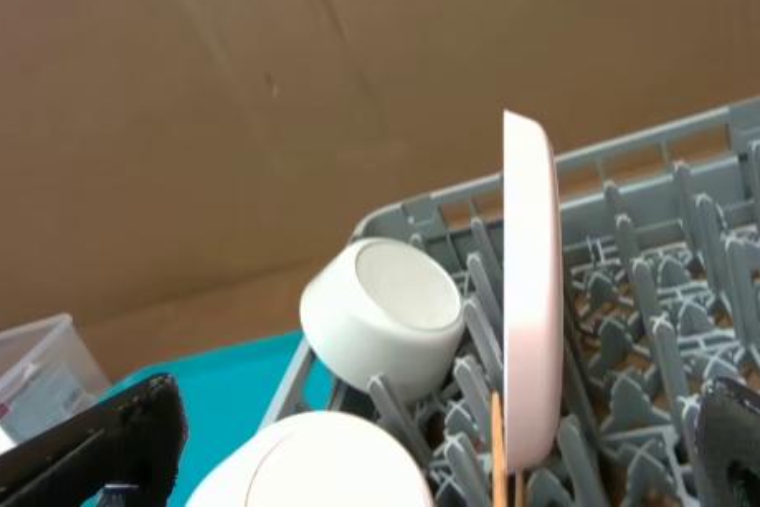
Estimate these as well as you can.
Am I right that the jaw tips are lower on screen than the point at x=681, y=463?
No.
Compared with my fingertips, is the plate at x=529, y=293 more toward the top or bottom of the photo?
Top.
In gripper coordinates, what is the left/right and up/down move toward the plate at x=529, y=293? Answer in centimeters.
Right: 3.3 cm, down: 4.0 cm.
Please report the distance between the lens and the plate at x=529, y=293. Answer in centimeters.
About 19.8 cm.
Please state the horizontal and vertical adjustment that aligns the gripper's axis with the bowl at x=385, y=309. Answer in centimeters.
Left: 3.4 cm, down: 12.5 cm.
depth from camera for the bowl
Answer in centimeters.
About 33.4 cm.
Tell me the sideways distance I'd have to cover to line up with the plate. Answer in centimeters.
Right: 3.3 cm.
